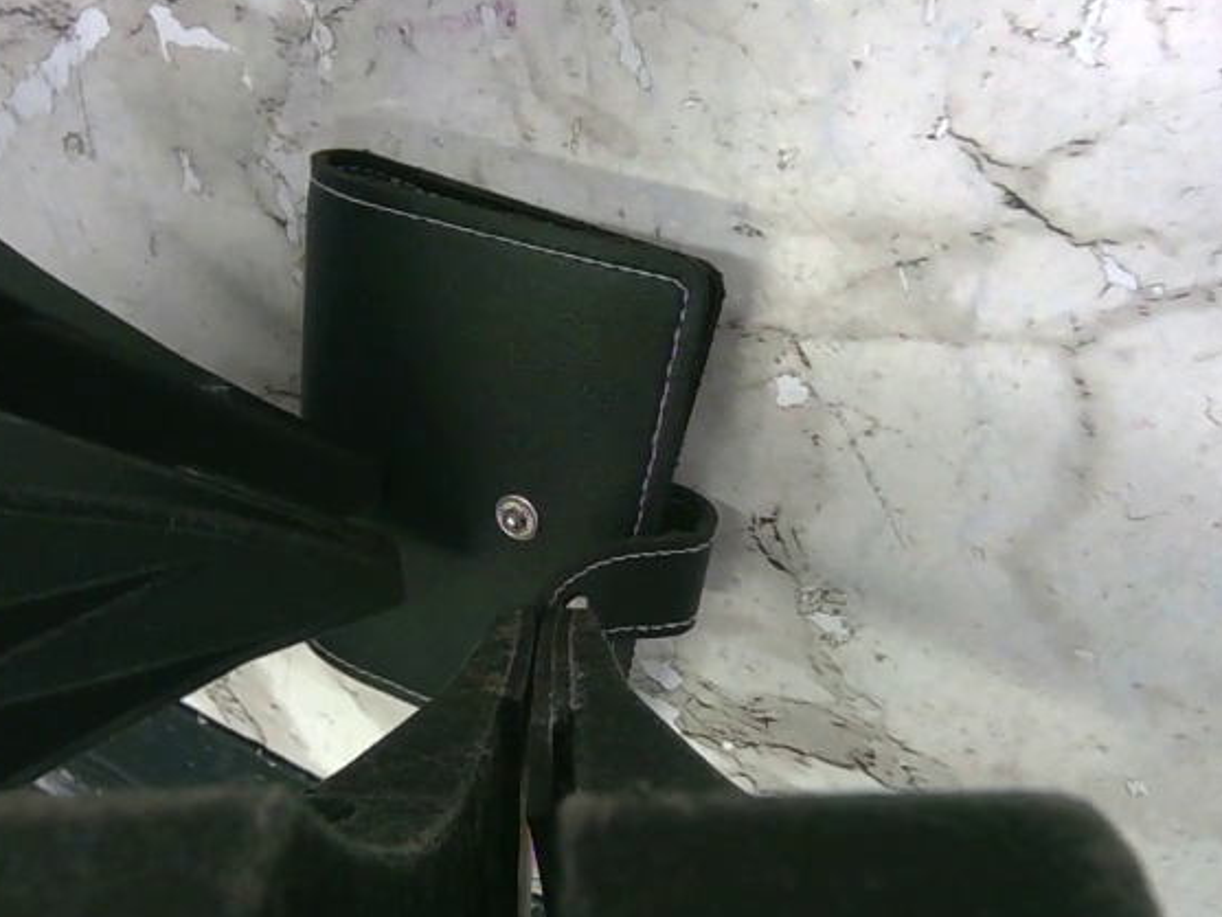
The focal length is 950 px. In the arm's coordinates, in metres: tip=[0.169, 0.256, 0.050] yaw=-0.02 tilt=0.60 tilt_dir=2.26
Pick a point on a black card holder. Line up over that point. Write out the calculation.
Black card holder: pixel (510, 325)
Spot straight below the gripper: (579, 588)
Gap right in the picture ≈ -0.015 m
Gap up in the picture ≈ 0.041 m
Picture right, in the arm's axes = (cos(yaw), sin(yaw)) = (cos(-0.02), sin(-0.02)) = (1.000, -0.020)
Picture up, in the arm's axes = (-sin(yaw), cos(yaw)) = (0.020, 1.000)
Move = gap right · picture right + gap up · picture up = -0.015 · (1.000, -0.020) + 0.041 · (0.020, 1.000) = (-0.014, 0.041) m
Target = tip + move = (0.169, 0.256) + (-0.014, 0.041) = (0.155, 0.297) m
Distance to move = √((-0.014)² + 0.041²) = 0.043 m
Lined up before moving (within 0.02 m)? 0.043 ≥ 0.02, so no
